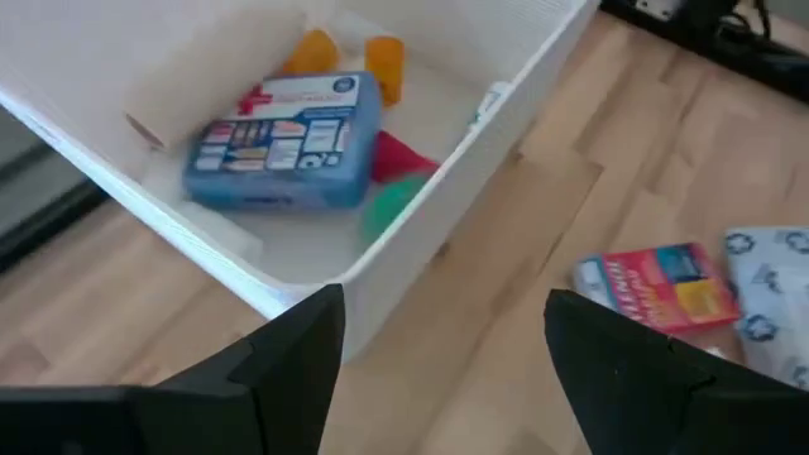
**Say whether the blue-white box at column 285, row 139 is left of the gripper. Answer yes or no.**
Yes.

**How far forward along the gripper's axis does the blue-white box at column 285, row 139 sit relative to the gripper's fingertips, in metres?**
0.258 m.

